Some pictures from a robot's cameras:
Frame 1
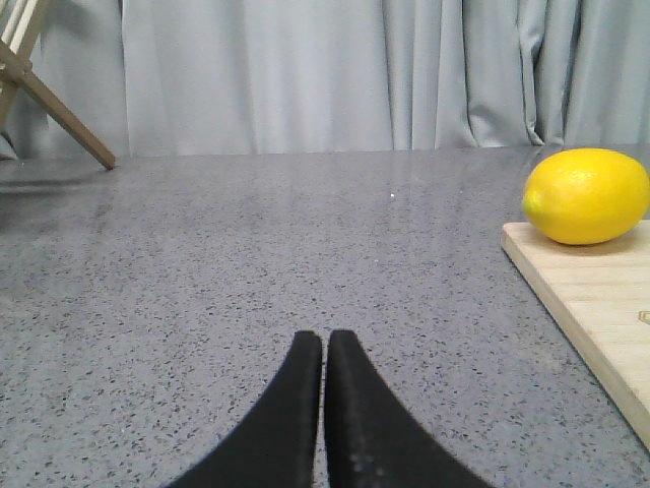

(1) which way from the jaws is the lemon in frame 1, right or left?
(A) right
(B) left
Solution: A
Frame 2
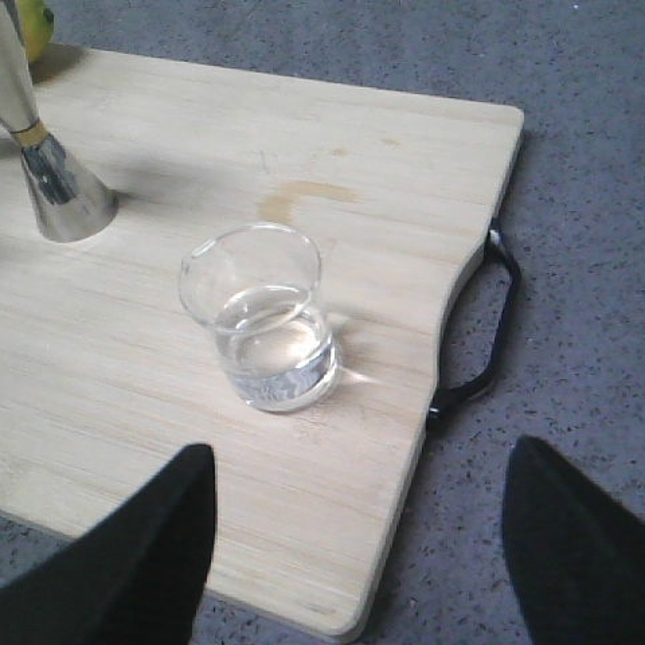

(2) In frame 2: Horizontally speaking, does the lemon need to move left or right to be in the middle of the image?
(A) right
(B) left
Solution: A
